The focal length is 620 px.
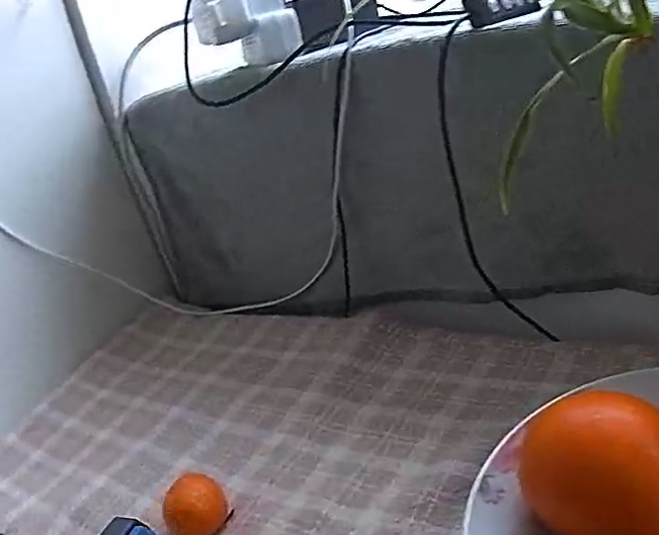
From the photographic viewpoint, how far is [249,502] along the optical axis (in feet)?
1.084

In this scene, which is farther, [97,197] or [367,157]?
[97,197]

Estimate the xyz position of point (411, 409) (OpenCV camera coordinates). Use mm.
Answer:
(48, 84, 362)

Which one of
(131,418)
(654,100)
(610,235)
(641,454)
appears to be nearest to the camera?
(641,454)

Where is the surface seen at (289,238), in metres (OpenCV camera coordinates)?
(-0.033, -0.024, 0.504)

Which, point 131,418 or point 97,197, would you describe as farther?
point 97,197

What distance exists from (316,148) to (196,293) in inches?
9.38

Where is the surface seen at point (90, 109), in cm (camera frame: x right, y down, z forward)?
(-23.0, -15.5, 55.5)

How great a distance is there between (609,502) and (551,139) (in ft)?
0.711

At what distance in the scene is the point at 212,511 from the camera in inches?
12.23

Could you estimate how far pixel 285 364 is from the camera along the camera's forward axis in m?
0.446

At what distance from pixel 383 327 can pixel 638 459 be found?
0.267 metres

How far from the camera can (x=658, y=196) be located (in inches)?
12.47

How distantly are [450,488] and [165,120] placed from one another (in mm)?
384

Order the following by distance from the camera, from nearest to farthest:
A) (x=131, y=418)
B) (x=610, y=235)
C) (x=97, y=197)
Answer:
(x=610, y=235) < (x=131, y=418) < (x=97, y=197)

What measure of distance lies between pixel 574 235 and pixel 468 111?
3.89 inches

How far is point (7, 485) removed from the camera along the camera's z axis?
417mm

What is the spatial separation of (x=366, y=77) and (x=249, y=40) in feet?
0.388

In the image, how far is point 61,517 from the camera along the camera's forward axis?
364mm

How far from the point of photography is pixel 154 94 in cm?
52.7

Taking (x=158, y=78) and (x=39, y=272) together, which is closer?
(x=39, y=272)

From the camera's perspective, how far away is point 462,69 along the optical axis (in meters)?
0.350

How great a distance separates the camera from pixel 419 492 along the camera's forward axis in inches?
11.65
